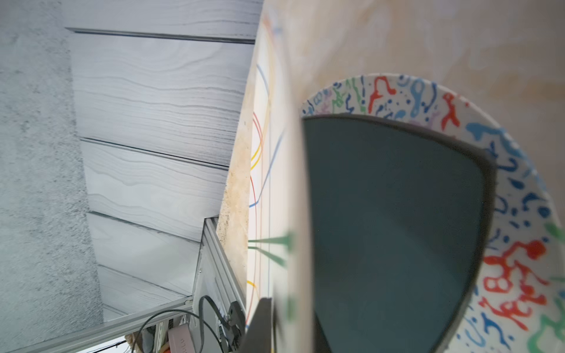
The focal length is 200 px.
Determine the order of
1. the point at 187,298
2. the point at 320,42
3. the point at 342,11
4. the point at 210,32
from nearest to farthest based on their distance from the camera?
the point at 342,11 < the point at 320,42 < the point at 210,32 < the point at 187,298

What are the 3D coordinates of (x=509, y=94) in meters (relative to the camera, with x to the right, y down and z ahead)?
(0.117, -0.044, 0.100)

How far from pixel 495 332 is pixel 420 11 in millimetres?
181

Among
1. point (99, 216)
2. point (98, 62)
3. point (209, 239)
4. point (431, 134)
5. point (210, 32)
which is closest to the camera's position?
point (431, 134)

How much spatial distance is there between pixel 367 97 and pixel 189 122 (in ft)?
0.994

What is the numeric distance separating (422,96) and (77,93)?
1.265 feet

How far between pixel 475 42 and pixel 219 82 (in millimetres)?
328

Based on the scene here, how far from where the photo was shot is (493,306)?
0.101m

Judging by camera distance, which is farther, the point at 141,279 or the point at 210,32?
the point at 141,279

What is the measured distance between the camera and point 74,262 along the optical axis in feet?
1.215

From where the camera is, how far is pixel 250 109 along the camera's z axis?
1.017 feet

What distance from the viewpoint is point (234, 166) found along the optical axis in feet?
1.176

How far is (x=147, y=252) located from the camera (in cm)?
44.7

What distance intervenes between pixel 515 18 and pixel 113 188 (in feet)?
1.573

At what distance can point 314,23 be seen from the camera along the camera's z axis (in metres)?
0.205

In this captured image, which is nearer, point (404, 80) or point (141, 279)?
point (404, 80)

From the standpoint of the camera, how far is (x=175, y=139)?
0.352 m

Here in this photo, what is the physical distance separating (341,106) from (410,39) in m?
0.060

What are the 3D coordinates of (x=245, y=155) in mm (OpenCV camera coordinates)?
(-56, -48, 326)

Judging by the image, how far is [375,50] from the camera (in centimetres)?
15.5

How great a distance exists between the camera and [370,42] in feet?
0.518

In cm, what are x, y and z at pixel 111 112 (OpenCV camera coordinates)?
(-24.5, -10.1, 28.7)

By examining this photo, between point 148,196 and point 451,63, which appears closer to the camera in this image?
point 451,63
